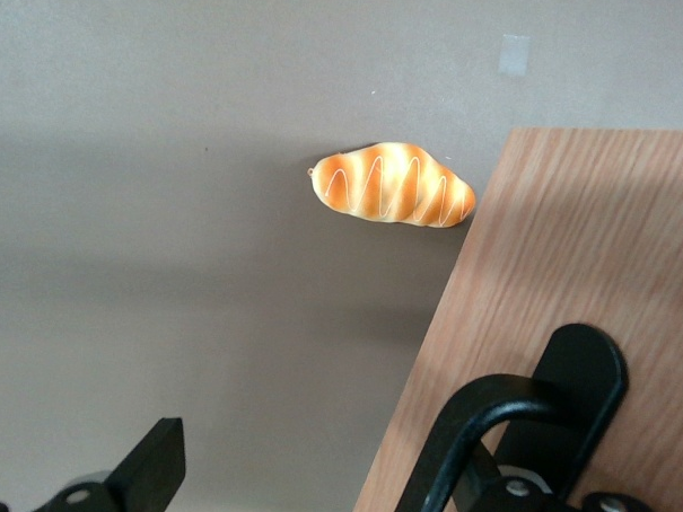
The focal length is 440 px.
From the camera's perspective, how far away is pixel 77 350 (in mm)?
364

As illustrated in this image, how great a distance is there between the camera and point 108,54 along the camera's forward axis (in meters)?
0.307

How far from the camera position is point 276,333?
38.7cm

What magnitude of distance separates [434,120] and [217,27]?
17.7 cm

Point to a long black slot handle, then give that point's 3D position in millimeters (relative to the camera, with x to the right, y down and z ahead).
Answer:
(581, 363), at (70, 31, 125)

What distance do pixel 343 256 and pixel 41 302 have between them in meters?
0.247

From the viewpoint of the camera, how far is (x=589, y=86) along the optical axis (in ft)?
1.210

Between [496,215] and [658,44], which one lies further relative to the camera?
[658,44]

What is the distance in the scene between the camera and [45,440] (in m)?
0.383

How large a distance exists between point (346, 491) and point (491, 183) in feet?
1.287

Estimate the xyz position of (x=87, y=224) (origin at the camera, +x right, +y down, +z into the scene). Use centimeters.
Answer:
(-19.6, -2.4, 33.7)

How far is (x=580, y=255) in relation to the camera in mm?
136

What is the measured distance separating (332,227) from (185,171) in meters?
0.123

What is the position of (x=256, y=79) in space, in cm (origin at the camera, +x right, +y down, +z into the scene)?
(-6.3, -13.1, 32.7)

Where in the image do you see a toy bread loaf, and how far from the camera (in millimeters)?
[393,185], 327 millimeters

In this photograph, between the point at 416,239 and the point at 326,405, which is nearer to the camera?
the point at 416,239

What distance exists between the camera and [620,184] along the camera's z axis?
0.129 meters

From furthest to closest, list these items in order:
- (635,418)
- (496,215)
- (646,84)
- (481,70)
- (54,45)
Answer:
(646,84) → (481,70) → (54,45) → (496,215) → (635,418)

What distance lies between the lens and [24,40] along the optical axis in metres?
0.297
